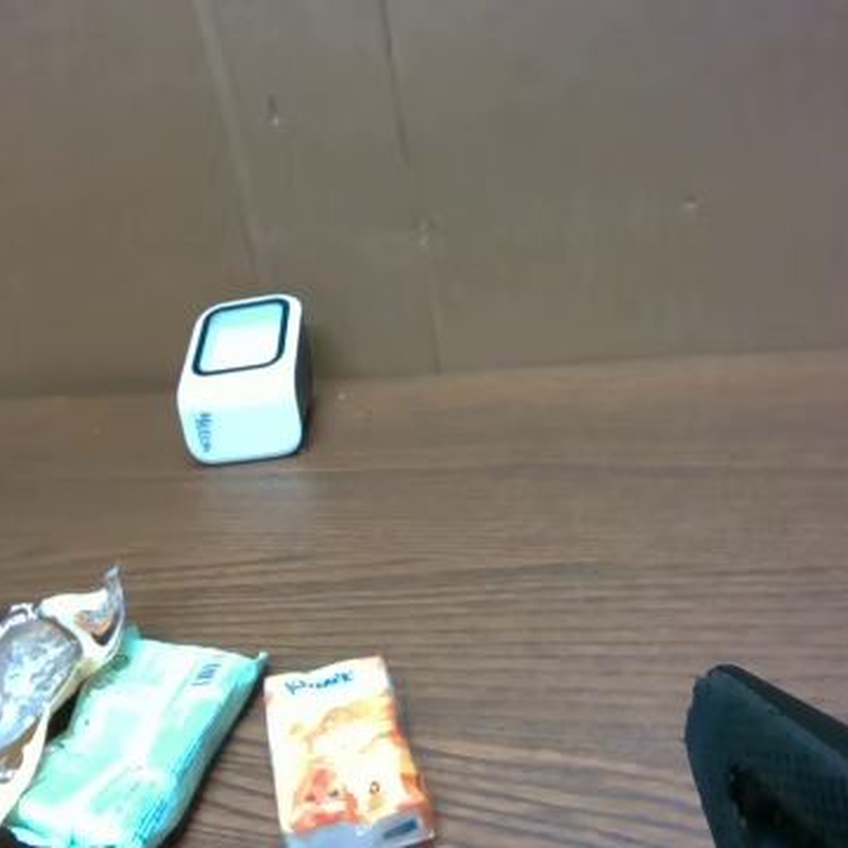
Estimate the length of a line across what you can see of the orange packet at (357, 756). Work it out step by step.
Real size ~ 5.0 cm
Opposite edges: (273, 770), (408, 748)
Size in the image = sqrt((408 - 273)**2 + (770 - 748)**2) = 137 px
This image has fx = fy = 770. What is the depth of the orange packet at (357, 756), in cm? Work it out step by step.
Depth = focal length * real size / size in the image = 770 * 5.0 / 137 = 28.1 cm
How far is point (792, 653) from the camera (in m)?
0.310
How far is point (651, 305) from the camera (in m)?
0.564
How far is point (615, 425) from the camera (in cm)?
50.3
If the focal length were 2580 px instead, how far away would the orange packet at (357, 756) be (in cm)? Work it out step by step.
Depth = focal length * real size / size in the image = 2580 * 5.0 / 137 = 94.2 cm
